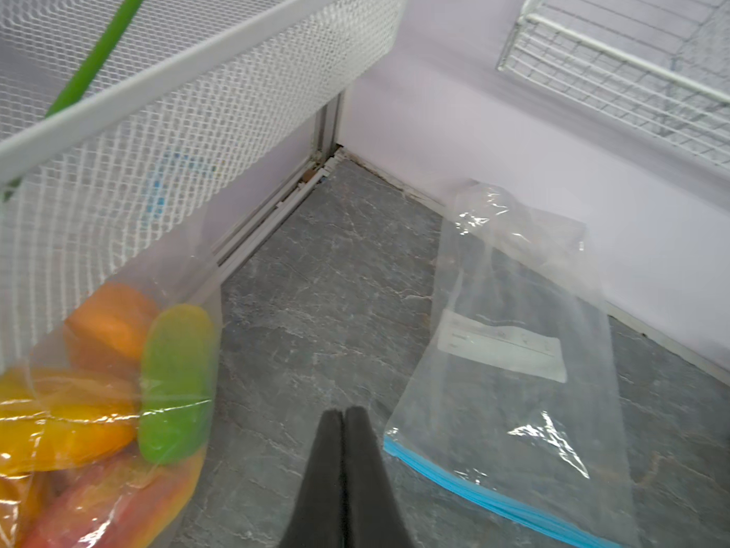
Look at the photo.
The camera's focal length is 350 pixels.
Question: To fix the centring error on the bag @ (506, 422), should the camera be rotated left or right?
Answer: Right

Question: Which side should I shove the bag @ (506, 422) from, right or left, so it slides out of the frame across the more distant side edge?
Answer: Right

